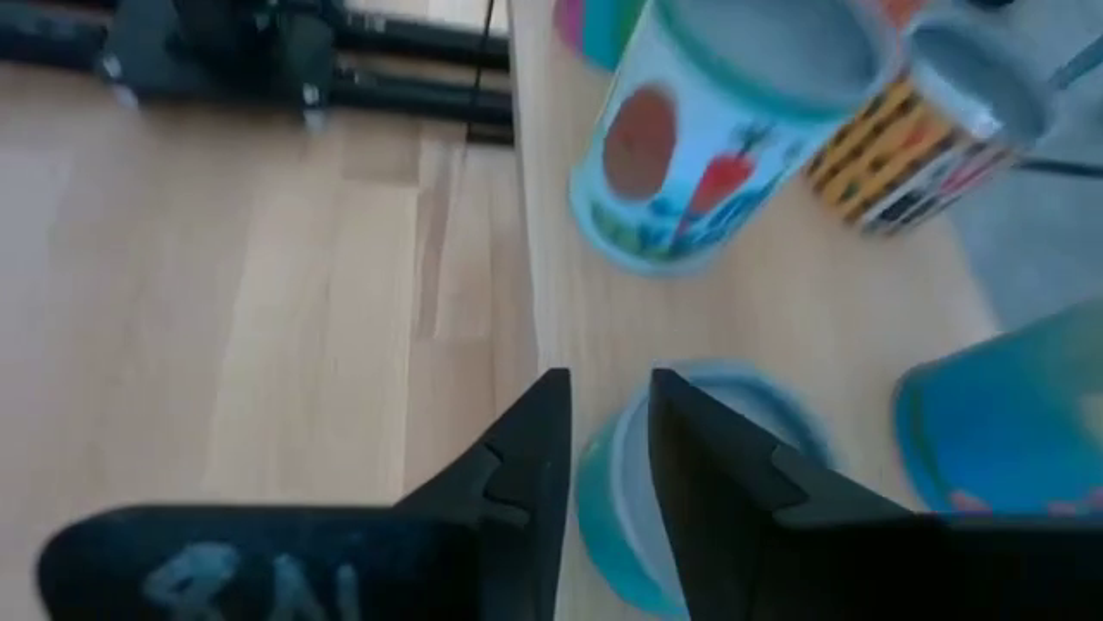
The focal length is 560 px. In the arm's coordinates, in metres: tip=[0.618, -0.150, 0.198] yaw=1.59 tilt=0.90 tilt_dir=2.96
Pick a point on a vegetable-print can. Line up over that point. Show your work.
Vegetable-print can: at (748, 75)
Spot straight below the gripper: (475, 532)
Error right in the image: about 0.028 m
Error up in the image: about 0.069 m
Image right, in the arm's axes = (cos(yaw), sin(yaw)) = (cos(1.59), sin(1.59)) = (-0.019, 1.000)
Image up, in the arm's axes = (-sin(yaw), cos(yaw)) = (-1.000, -0.019)
Move = error right * image right + error up * image up = 0.028 * (-0.019, 1.000) + 0.069 * (-1.000, -0.019) = (-0.070, 0.027) m
Target = tip + move = (0.618, -0.150) + (-0.070, 0.027) = (0.548, -0.123) m
Length of the move = sqrt((-0.070)^2 + 0.027^2) = 0.075 m
Lined up already (within 0.02 m)? 0.075 >= 0.02, so no
